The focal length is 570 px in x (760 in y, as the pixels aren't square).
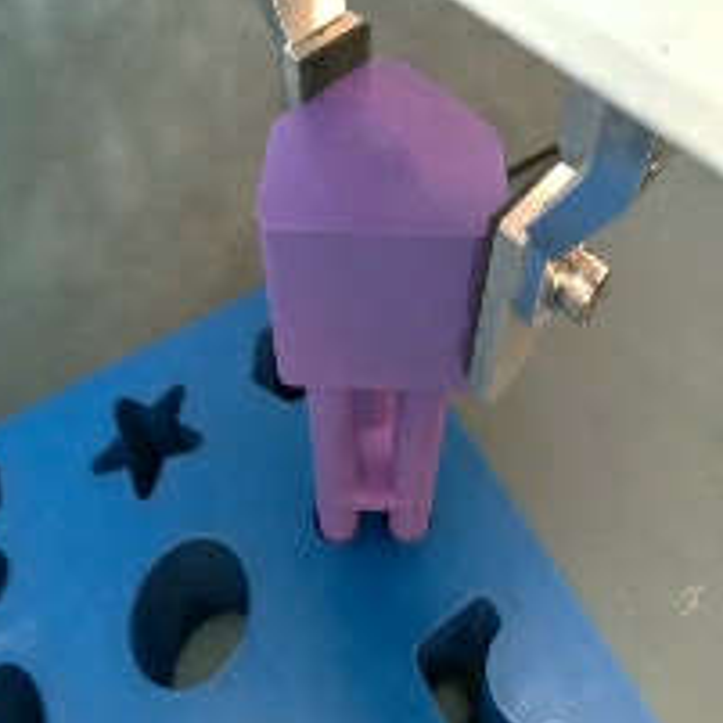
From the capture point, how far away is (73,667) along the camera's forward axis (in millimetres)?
190

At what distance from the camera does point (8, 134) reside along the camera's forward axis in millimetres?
292

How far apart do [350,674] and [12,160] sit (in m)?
0.258

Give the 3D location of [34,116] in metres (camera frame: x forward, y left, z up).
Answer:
(0.296, 0.170, 0.095)

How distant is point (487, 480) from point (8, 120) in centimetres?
27.3

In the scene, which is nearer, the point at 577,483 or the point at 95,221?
the point at 577,483

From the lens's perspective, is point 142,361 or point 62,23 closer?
point 142,361

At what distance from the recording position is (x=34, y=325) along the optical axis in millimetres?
296

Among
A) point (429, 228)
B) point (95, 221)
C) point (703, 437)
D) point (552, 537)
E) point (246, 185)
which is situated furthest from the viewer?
point (246, 185)

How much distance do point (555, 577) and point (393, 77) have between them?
139 millimetres

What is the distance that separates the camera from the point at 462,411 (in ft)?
0.991

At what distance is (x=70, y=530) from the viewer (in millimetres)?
218

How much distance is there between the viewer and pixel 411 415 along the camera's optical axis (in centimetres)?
18.5

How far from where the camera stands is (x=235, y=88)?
33.3 cm

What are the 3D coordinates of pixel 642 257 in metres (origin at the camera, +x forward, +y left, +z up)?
(0.359, -0.180, 0.050)

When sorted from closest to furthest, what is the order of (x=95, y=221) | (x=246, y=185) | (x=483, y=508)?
(x=483, y=508)
(x=95, y=221)
(x=246, y=185)

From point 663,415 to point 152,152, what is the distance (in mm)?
298

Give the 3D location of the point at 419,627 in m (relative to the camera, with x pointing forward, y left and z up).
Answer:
(0.193, -0.020, -0.069)

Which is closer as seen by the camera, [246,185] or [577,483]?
[577,483]

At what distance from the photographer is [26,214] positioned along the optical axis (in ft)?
0.968

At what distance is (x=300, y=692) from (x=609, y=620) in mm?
140

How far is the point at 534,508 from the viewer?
269 mm
